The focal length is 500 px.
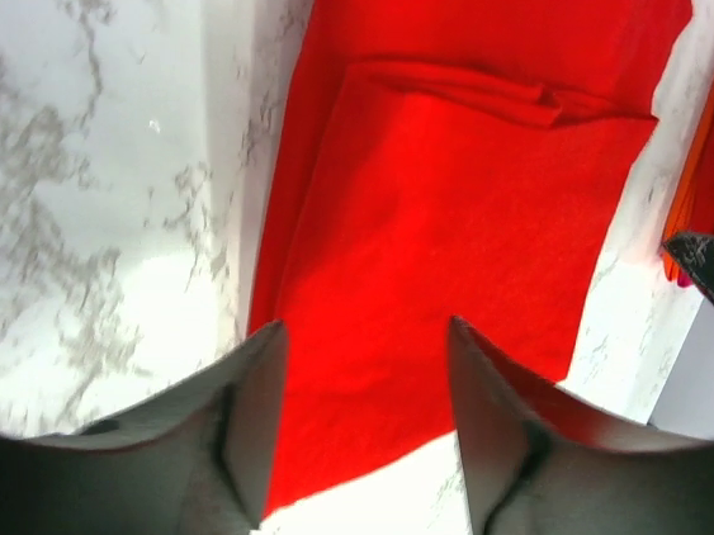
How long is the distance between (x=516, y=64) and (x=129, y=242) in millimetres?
172

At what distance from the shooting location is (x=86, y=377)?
164 millimetres

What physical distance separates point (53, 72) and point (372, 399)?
175mm

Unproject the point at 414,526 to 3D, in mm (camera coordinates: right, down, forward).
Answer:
(42, 190, 359)

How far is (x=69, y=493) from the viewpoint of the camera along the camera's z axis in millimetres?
48

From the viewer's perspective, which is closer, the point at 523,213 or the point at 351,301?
the point at 351,301

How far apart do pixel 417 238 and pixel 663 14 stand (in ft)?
0.668

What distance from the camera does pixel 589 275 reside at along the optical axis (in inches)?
12.63

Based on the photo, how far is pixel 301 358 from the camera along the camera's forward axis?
196 mm

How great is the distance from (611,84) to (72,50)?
0.814ft

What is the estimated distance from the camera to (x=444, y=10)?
0.177 m

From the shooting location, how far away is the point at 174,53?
141 mm

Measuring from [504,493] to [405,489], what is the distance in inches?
10.42

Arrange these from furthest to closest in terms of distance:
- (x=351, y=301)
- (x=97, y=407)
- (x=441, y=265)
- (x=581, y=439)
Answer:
(x=441, y=265) → (x=351, y=301) → (x=97, y=407) → (x=581, y=439)

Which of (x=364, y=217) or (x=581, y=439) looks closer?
(x=581, y=439)

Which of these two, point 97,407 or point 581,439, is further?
point 97,407

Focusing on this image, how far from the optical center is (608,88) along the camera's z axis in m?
0.257

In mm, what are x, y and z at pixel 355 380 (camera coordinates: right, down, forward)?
(0, 51, 221)

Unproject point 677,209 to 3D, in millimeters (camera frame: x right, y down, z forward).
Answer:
(272, -49, 411)

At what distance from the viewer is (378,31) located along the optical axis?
0.160m

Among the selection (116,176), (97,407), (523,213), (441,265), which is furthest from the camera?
(523,213)

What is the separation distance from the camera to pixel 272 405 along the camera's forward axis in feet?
0.411

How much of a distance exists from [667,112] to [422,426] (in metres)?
0.278
